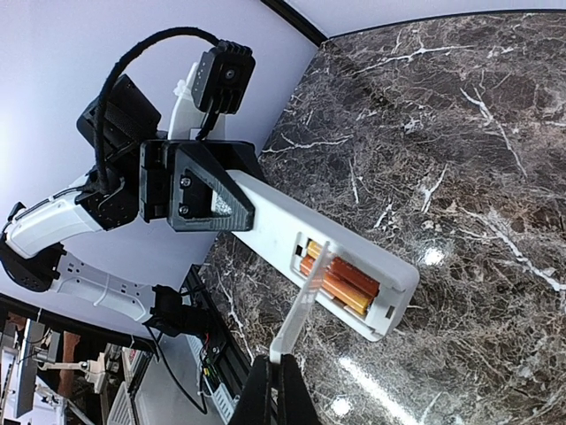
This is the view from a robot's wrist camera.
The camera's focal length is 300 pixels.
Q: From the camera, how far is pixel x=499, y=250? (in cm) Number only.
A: 25.2
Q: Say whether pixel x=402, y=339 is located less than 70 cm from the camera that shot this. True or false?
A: true
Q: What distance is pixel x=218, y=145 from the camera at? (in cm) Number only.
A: 23.0
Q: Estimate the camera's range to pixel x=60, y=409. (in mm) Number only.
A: 2638
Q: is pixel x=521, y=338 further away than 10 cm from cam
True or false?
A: true
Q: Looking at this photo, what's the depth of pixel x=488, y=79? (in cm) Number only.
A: 31.5
